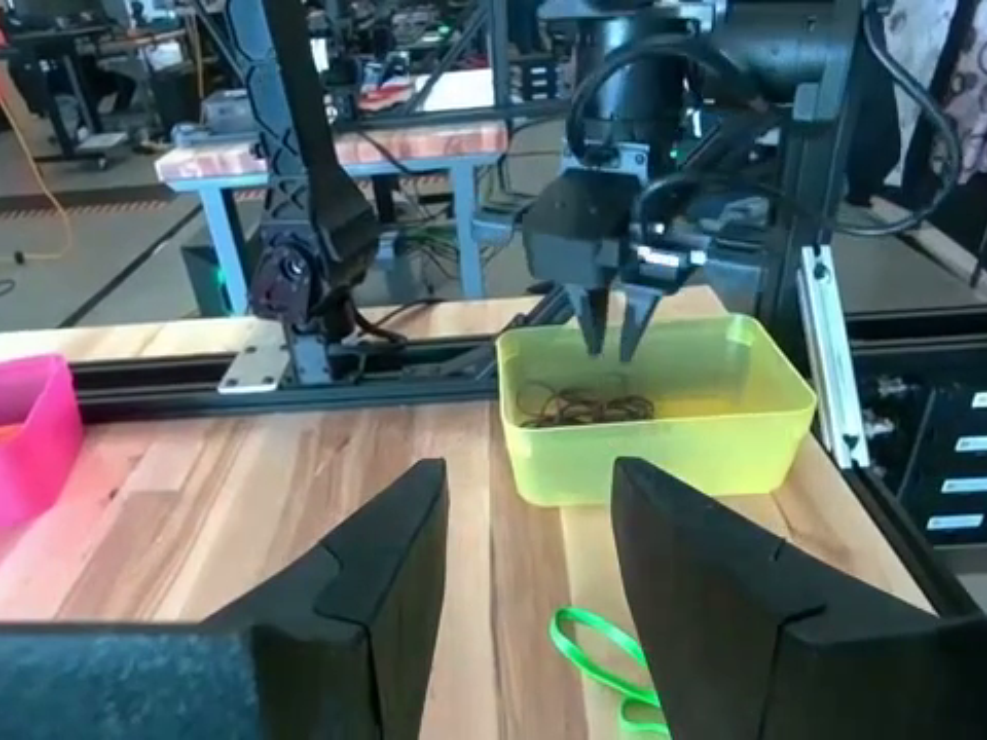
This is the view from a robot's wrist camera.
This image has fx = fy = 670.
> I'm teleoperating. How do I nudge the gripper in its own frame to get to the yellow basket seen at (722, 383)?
right: 17.3 centimetres, then down: 12.1 centimetres, then forward: 37.3 centimetres
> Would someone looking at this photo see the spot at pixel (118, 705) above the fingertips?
no
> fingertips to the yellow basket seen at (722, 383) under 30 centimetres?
no
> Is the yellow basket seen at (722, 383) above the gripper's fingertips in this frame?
yes
